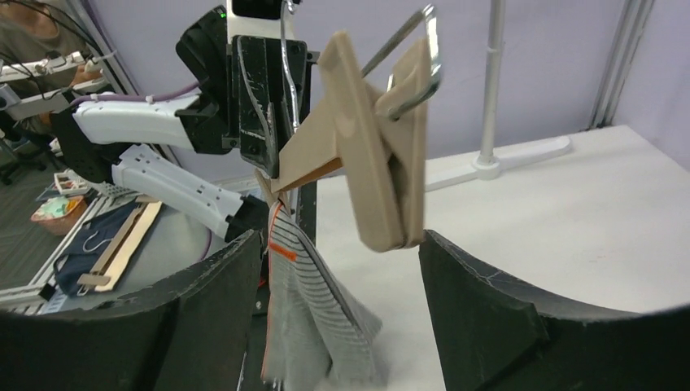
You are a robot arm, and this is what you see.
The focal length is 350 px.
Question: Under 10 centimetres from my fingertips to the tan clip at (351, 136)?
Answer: yes

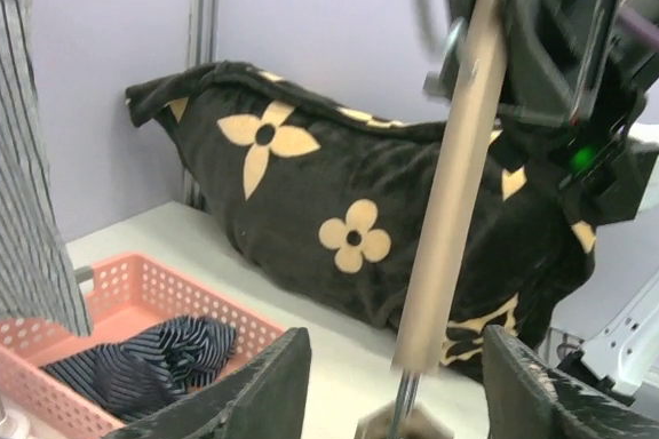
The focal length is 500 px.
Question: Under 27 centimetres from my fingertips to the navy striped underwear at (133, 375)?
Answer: no

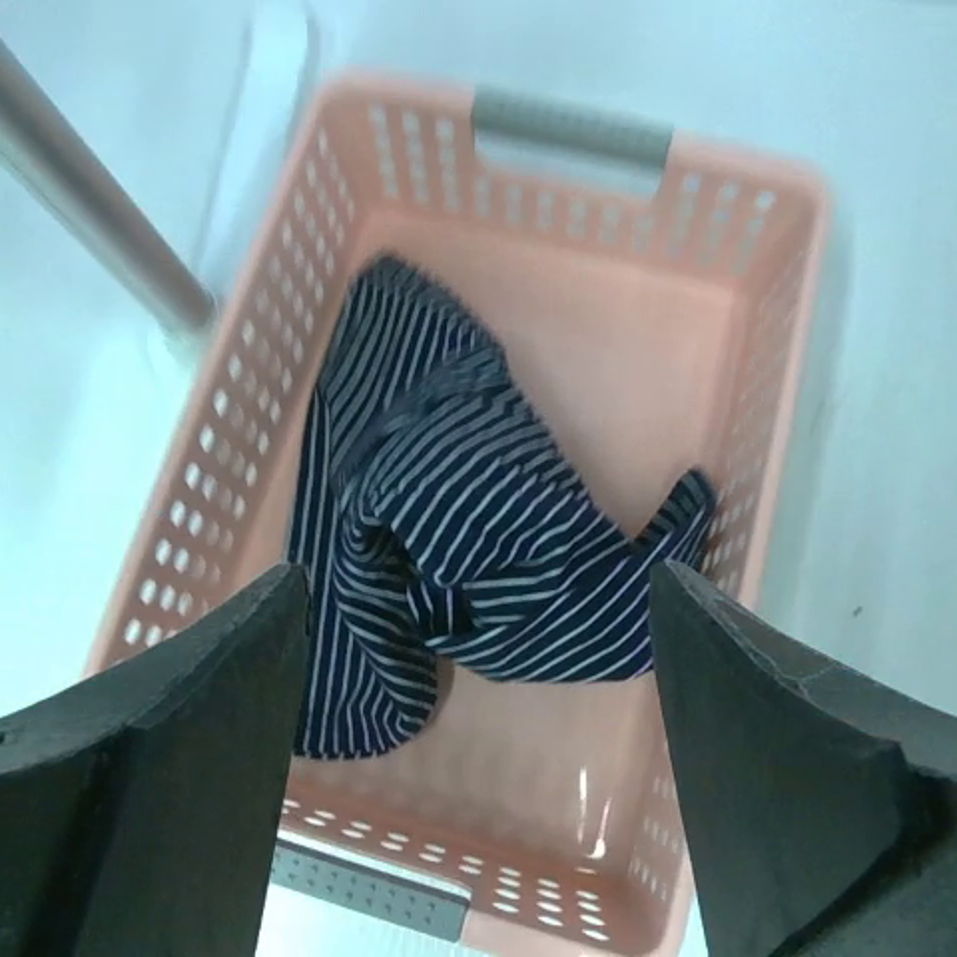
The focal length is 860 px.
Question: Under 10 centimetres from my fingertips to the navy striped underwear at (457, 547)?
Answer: no

